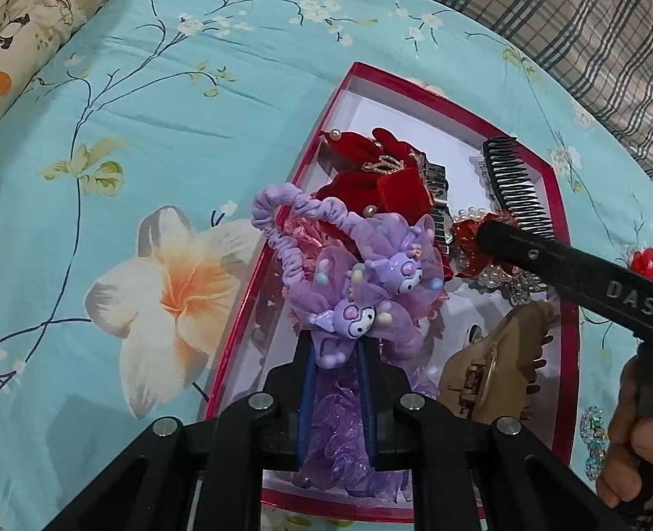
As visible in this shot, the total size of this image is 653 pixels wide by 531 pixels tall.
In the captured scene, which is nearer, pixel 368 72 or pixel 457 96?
pixel 368 72

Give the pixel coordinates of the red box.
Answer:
(276, 256)

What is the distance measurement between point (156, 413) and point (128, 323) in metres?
0.045

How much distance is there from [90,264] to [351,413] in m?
0.150

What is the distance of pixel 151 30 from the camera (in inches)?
8.03

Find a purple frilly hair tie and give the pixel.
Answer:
(373,281)

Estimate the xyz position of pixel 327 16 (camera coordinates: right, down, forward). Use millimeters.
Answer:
(-1, -250, 248)

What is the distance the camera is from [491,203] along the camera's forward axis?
227mm

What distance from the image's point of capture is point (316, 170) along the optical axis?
0.624 ft

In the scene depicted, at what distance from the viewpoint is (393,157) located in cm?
18.7

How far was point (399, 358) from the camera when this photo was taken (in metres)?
0.115

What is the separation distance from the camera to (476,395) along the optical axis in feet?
0.418

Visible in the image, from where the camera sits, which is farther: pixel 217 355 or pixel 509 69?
pixel 509 69

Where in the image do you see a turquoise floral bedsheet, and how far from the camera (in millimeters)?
(95, 126), 165 millimeters

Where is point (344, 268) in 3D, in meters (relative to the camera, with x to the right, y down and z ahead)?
(0.006, 0.001, 0.113)

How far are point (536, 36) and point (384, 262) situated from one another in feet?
1.472

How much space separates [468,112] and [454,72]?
0.266 feet

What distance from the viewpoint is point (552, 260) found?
10.9 cm

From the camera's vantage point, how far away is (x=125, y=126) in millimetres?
172

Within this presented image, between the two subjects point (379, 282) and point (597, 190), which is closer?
point (379, 282)
